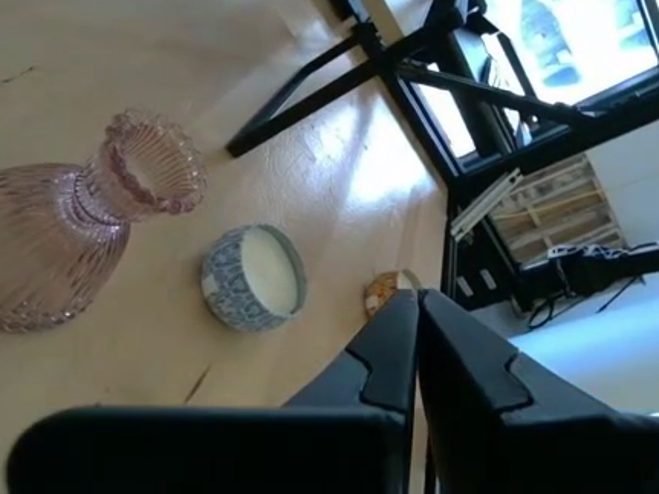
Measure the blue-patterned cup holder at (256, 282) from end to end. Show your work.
Actual span: about 5.8 cm
Edges: (240, 229), (265, 329)
Span in the image = sqrt((265 - 240)^2 + (329 - 229)^2) = 103 px
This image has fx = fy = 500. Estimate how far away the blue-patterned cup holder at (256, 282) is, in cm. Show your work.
Depth = focal length * actual span / span in the image = 500 * 5.8 / 103 = 28.2 cm
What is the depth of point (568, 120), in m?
0.683
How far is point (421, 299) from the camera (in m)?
0.098
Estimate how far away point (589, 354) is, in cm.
286.5
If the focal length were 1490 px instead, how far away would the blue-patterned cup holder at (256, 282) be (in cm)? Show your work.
Depth = focal length * actual span / span in the image = 1490 * 5.8 / 103 = 83.9 cm
